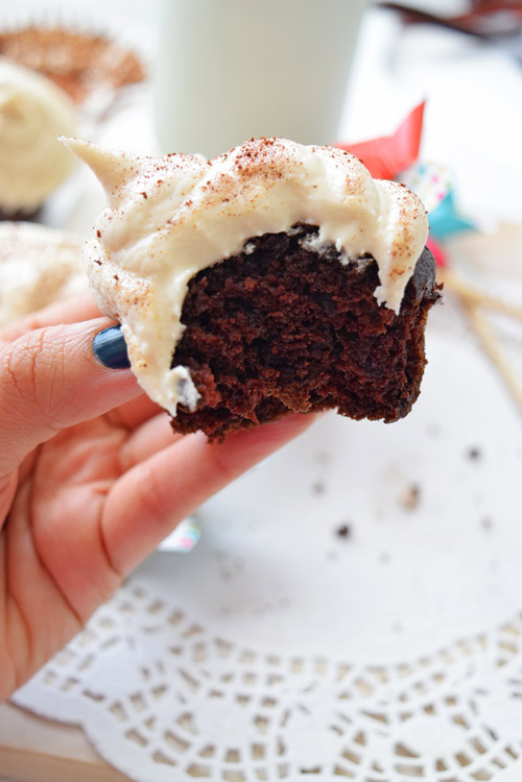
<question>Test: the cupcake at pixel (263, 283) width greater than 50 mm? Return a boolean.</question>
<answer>True</answer>
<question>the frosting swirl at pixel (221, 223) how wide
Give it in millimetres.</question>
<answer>About 62 mm.</answer>
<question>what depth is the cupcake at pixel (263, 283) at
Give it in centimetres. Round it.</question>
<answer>About 21 cm.</answer>
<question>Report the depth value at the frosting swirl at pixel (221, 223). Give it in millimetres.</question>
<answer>About 201 mm.</answer>
